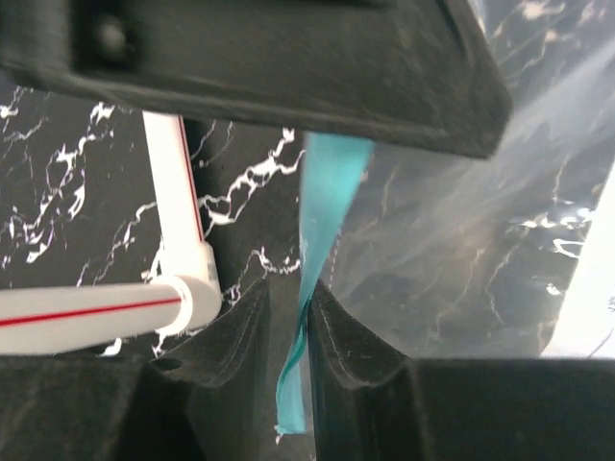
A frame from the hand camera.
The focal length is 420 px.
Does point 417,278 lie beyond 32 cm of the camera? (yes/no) No.
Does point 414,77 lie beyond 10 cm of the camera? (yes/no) No.
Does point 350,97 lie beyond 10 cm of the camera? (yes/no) No.
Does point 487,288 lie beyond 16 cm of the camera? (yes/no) Yes.
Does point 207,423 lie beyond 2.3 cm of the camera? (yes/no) Yes.
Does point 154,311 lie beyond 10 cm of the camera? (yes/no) Yes.
